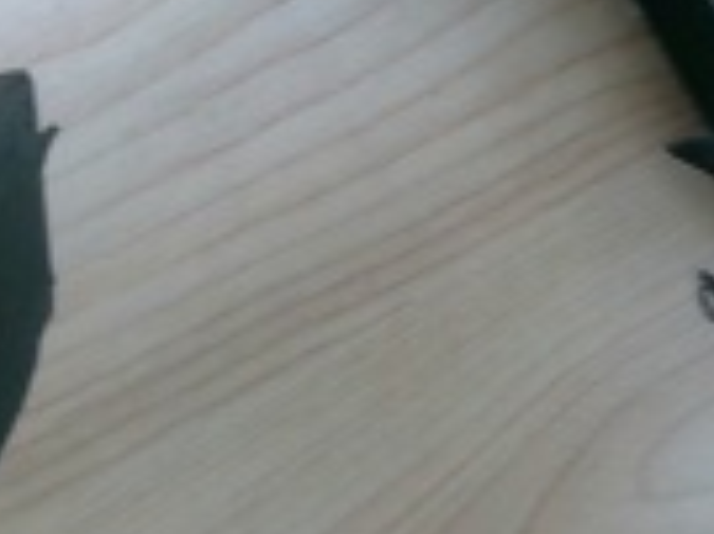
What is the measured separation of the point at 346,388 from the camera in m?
0.194

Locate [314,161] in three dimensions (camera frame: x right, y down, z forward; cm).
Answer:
(-0.7, -1.8, 19.7)

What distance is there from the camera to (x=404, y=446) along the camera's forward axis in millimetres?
193

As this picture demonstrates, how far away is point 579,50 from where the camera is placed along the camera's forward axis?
0.643 ft

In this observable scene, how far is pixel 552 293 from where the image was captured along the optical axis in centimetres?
19.4

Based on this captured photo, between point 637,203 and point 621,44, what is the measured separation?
27 millimetres

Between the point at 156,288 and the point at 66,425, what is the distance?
28mm

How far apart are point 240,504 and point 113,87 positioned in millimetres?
75

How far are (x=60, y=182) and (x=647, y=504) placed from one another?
0.369ft

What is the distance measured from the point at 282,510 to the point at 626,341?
6.3 cm

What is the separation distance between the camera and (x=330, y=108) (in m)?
0.197

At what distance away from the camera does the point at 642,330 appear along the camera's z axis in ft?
0.631

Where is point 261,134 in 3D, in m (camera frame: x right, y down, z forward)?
(-0.017, -0.023, 0.198)

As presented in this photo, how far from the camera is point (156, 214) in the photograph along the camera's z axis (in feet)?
0.648

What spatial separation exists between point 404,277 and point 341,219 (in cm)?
1.5

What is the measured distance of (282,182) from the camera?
0.646 ft

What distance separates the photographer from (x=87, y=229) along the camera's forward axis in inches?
7.80

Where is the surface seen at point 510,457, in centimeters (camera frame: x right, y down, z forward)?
(2.5, 3.1, 19.2)
